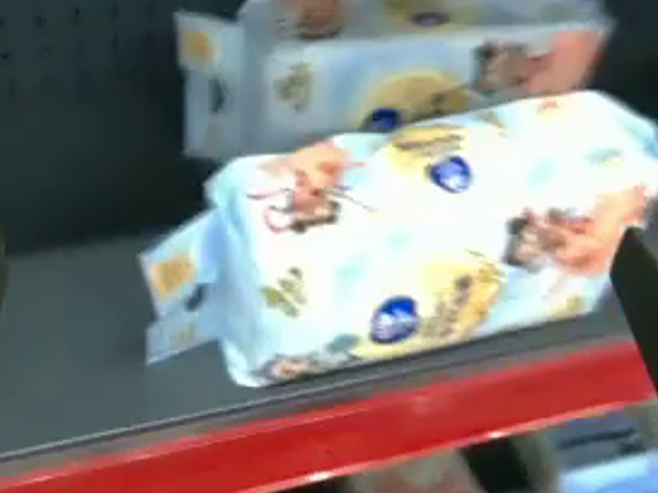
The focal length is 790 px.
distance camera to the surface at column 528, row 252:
0.38m
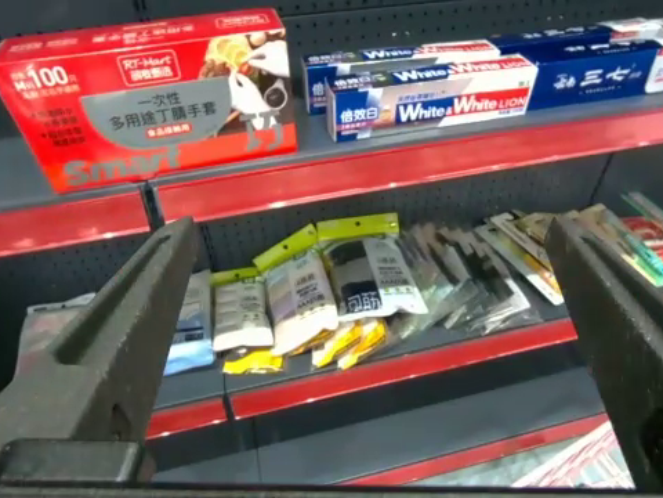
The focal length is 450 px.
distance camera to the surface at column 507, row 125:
0.48m
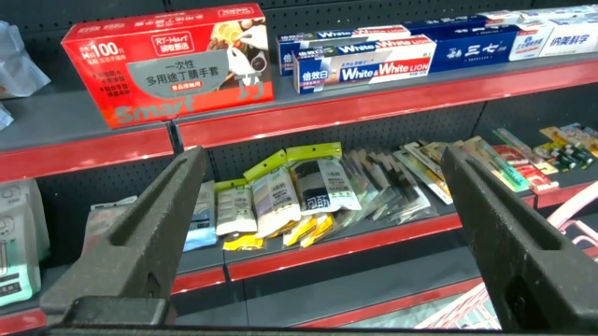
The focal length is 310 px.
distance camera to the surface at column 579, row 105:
1.04m
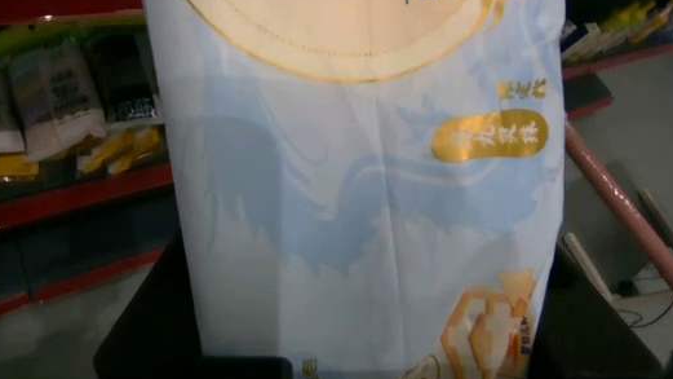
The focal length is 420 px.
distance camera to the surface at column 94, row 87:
0.60m
